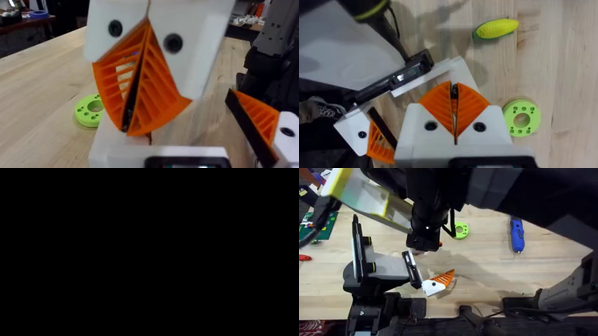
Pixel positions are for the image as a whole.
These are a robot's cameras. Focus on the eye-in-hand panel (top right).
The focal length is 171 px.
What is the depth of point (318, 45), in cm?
11.2
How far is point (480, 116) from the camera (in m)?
0.140
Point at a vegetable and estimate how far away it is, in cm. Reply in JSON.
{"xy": [496, 28], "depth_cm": 33.5}
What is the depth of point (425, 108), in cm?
15.3
